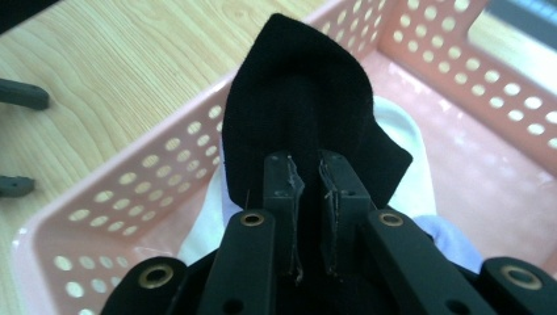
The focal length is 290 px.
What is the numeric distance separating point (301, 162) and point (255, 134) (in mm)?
28

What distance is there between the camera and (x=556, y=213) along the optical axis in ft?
0.637

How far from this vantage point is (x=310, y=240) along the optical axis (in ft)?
0.314

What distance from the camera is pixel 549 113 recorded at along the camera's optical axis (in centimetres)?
18.4

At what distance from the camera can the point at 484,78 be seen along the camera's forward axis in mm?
202

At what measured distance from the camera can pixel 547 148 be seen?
0.197m

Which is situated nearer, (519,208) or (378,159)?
(378,159)

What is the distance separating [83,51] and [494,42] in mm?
392

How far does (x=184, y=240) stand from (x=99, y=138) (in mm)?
126

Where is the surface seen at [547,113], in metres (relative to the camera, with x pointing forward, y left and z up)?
(0.185, -0.176, 0.029)

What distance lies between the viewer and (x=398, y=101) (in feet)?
0.771

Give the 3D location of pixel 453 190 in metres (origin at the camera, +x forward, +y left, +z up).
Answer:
(0.205, -0.128, -0.024)

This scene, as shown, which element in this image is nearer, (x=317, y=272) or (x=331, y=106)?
(x=317, y=272)

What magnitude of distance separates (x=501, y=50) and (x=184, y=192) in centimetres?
29.4

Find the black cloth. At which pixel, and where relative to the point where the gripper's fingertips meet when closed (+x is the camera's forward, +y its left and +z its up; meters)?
(298, 99), offset (0.002, 0.000, 0.032)

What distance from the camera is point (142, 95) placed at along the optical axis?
0.853 ft

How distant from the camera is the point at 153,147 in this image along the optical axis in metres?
0.151

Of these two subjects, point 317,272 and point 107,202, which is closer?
point 317,272
